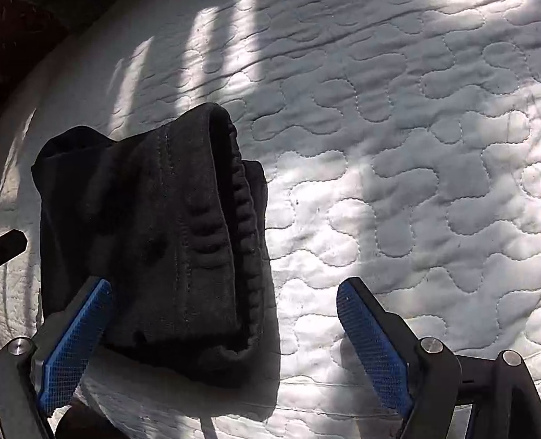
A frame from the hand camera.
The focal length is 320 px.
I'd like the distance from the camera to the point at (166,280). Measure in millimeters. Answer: 151
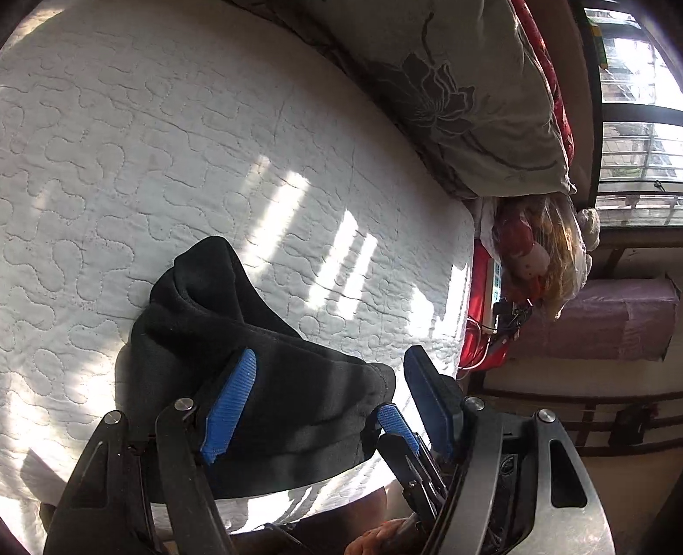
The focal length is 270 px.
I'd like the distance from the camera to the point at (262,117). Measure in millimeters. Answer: 182
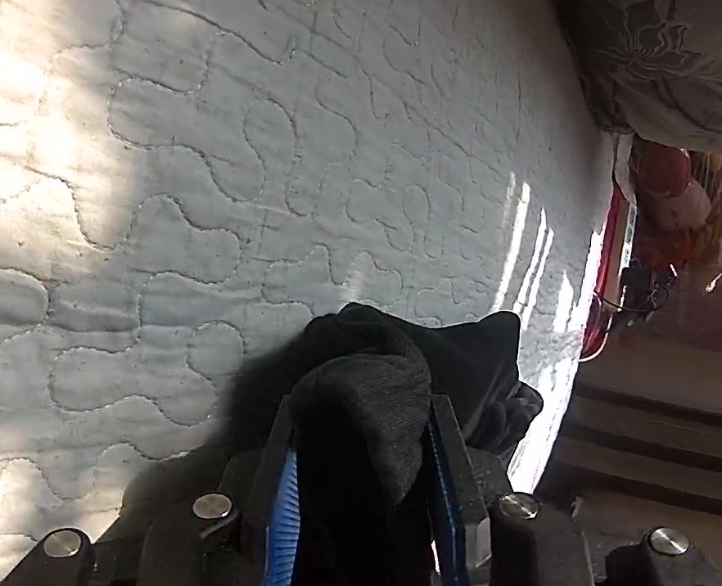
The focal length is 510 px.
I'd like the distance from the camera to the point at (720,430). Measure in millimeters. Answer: 2059
